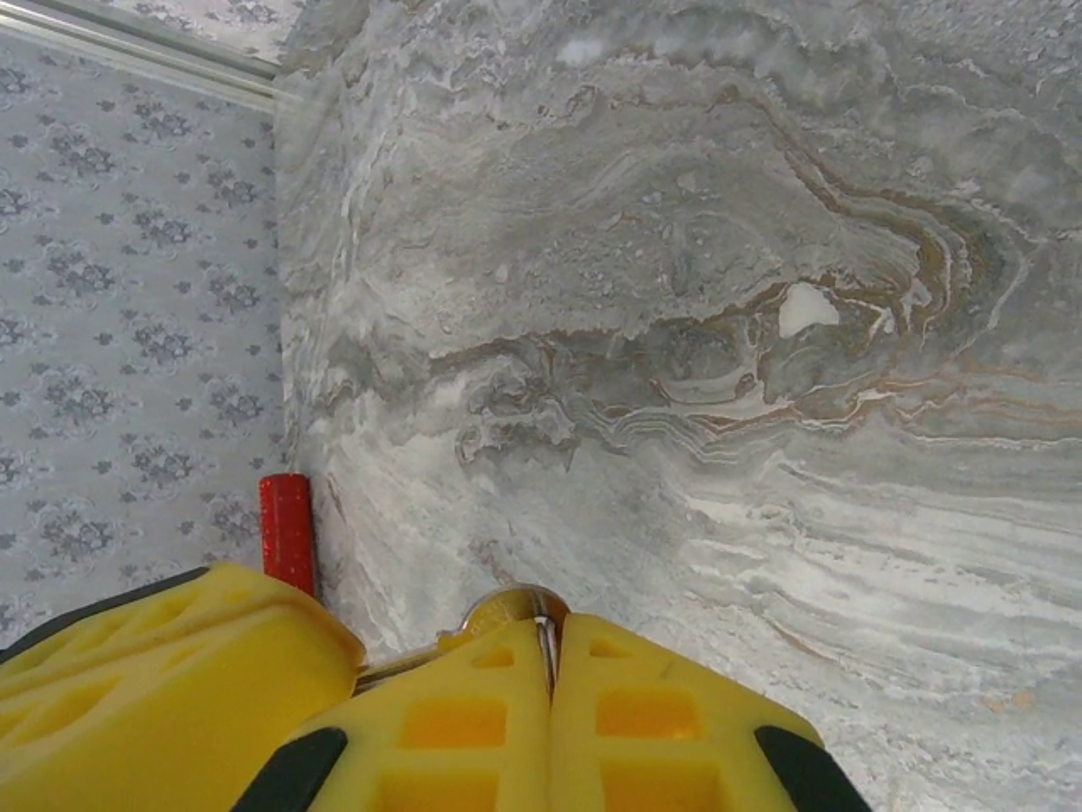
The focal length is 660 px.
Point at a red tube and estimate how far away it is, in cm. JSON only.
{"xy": [283, 491], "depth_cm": 54.9}
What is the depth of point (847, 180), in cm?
21.3
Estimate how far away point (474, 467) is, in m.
0.377
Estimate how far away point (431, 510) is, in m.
0.411
